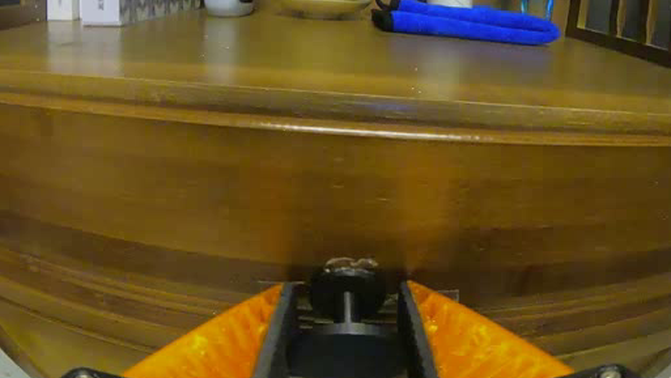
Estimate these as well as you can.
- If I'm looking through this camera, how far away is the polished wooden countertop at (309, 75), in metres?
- 0.142 metres.
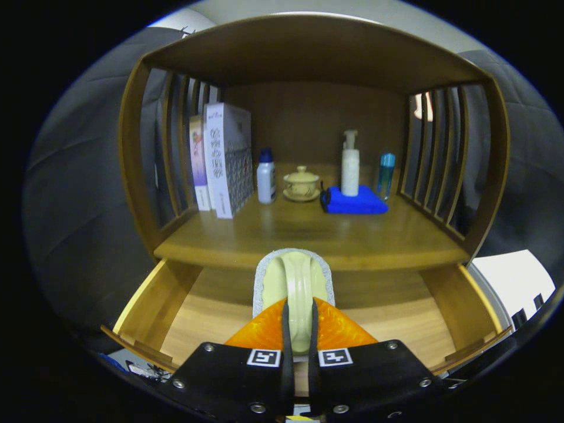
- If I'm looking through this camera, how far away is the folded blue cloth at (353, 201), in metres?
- 0.386 metres.
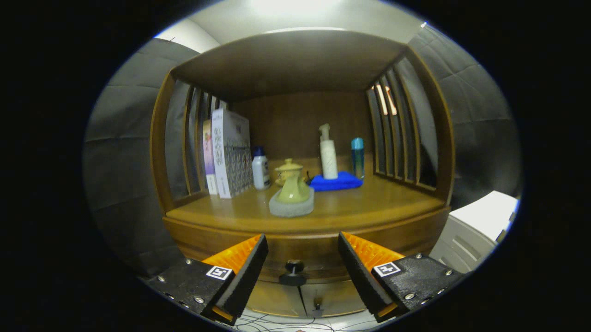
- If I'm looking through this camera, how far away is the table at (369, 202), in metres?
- 0.245 metres.
